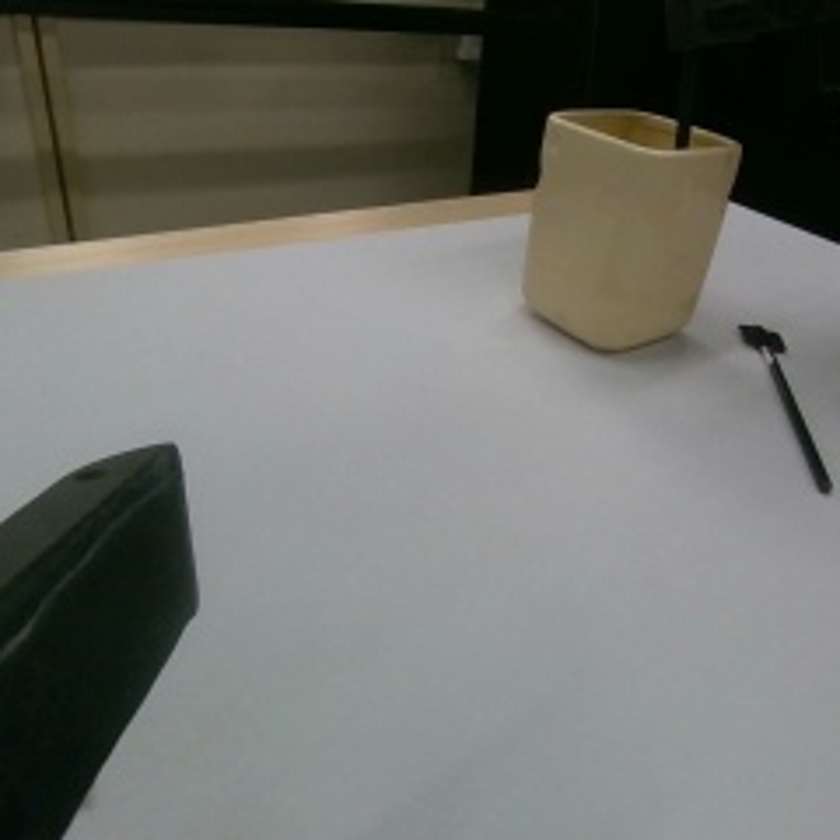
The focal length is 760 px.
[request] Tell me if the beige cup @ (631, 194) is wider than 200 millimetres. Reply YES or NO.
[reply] NO.
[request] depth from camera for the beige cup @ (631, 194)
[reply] 0.367 metres.
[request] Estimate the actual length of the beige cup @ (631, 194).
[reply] 0.138 metres.
